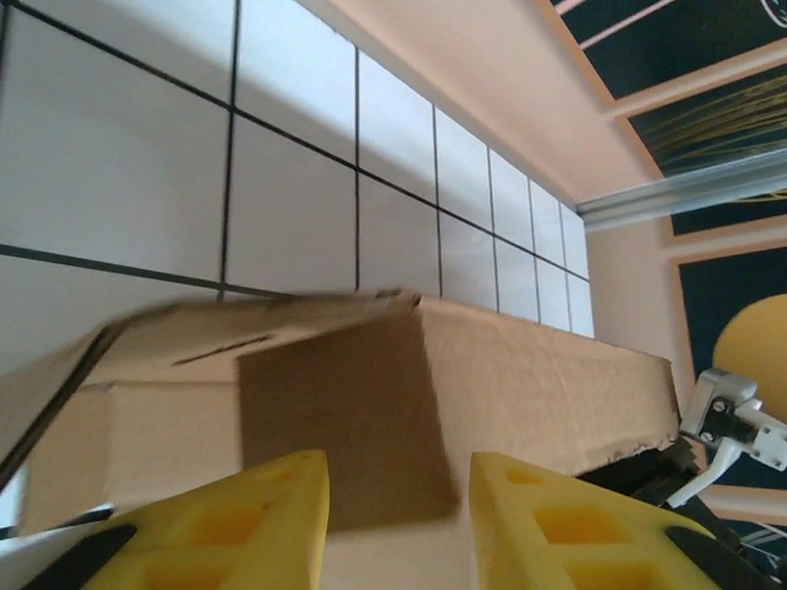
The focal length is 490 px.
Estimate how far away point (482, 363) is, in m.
0.13
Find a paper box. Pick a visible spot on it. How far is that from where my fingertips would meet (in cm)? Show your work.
Where the fingertips would meet: at (398, 474), depth ~ 9.4 cm
Paper box: at (541, 393), depth ~ 15.2 cm
Ahead = object depth - fingertip depth = 15.2 - 9.4 = 5.8 cm
Right of the fingertips ~ 4.6 cm
Down from the fingertips ~ -0.4 cm
Total distance = sqrt(ahead**2 + right**2 + down**2) = sqrt(5.8**2 + 4.6**2 + (-0.4)**2) = 7.4 cm
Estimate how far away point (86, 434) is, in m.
0.19
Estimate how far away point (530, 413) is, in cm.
14.2
